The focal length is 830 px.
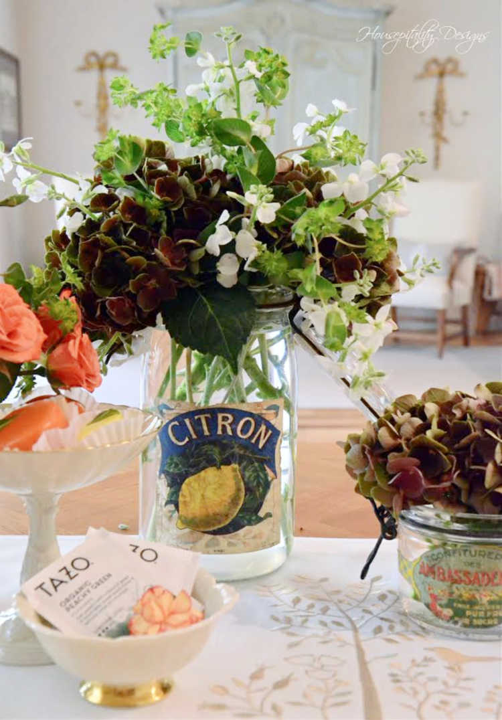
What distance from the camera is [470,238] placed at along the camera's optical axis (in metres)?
6.12

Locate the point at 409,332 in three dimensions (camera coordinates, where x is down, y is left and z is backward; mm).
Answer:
(-207, -1181, -6219)

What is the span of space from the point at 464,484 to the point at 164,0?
21.7 ft

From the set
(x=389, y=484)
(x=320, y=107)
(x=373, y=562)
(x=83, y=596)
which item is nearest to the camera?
(x=83, y=596)

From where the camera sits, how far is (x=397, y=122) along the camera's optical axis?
21.0ft

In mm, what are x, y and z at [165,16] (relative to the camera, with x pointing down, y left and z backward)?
(-2449, 608, -5938)

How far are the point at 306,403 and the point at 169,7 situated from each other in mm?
3262

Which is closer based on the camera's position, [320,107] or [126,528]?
[126,528]

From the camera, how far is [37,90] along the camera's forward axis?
6.55m

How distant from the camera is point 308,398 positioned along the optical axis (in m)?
4.27

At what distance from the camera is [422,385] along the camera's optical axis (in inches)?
182

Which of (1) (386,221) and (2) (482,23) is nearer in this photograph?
(1) (386,221)

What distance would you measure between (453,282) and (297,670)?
5.21 m

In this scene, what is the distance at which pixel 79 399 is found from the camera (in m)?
0.78

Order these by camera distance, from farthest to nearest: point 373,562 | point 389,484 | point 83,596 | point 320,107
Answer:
point 320,107, point 373,562, point 389,484, point 83,596

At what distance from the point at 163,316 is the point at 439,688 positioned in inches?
15.5

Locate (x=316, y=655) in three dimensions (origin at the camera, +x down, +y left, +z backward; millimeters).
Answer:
(241, -54, -679)

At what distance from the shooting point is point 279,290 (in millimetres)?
810

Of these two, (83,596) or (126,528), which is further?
(126,528)

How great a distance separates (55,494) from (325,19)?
585 cm

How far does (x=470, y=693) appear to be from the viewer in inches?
24.7

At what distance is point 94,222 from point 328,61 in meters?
5.63

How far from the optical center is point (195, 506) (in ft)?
2.65
